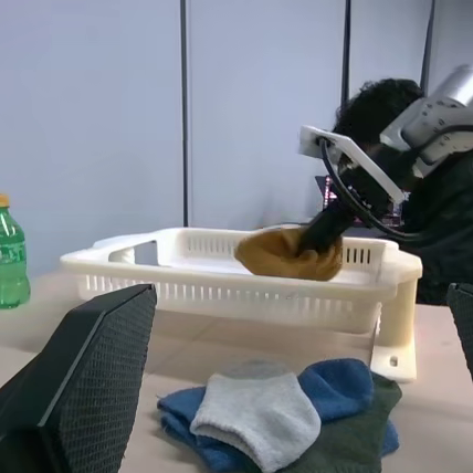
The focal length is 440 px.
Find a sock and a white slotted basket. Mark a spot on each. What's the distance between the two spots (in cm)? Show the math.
Sock: pixel (292, 253), depth ≈ 44.9 cm
White slotted basket: pixel (240, 290), depth ≈ 41.2 cm
Gap in the image plane ≈ 6.2 cm
Depth gap = 44.9 - 41.2 = 3.7 cm
Total distance = √(gap in the image plane² + depth gap²) = √(6.2² + 3.7²) = 7.2 cm
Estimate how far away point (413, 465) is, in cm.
30.1
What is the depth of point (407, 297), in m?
0.467
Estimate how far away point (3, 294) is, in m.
0.625
